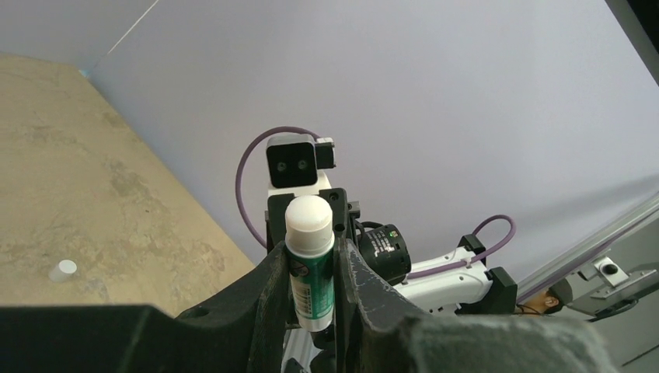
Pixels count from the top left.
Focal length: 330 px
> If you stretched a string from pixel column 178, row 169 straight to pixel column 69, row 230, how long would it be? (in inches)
13.7 inches
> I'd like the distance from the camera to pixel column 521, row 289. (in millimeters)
790 millimeters
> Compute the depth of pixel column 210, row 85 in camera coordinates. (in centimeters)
75.5 centimeters
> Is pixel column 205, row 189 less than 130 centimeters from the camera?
yes
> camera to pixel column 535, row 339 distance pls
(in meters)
0.032 meters
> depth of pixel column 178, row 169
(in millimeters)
790 millimeters
